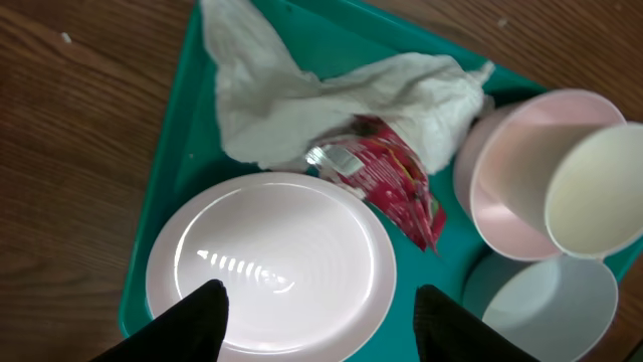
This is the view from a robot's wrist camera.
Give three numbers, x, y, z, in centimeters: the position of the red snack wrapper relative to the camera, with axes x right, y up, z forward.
2.6, 1.4, 20.6
